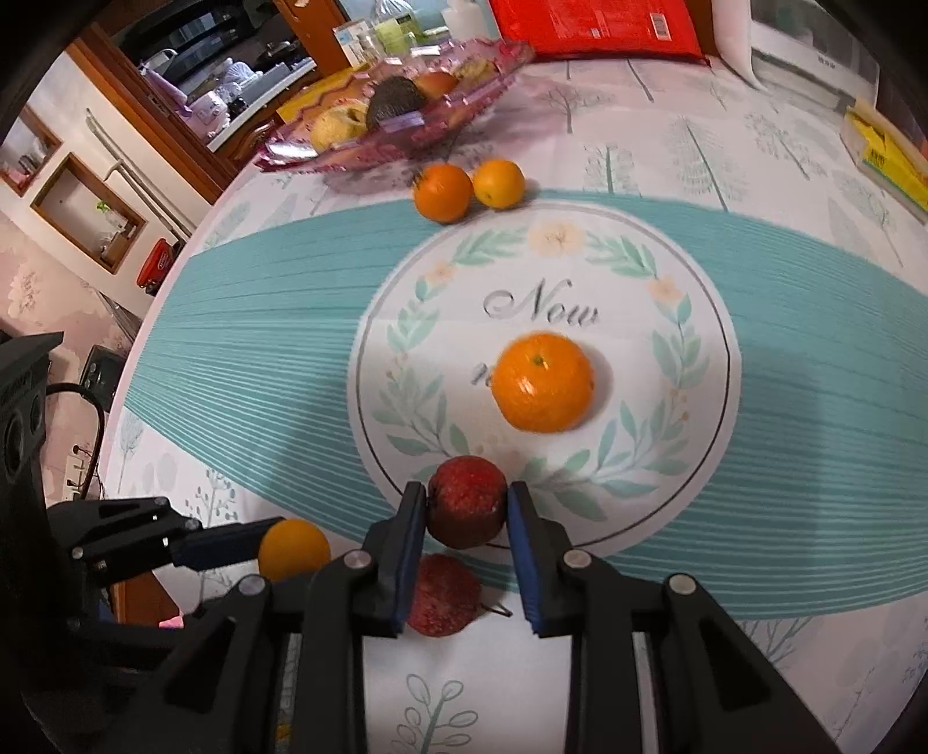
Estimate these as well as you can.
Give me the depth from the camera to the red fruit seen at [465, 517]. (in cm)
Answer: 11.1 cm
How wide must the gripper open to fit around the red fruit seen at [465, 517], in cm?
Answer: 2.6 cm
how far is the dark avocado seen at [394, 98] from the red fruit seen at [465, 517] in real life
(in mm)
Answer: 292 mm
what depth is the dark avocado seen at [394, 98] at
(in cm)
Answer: 19.8 cm
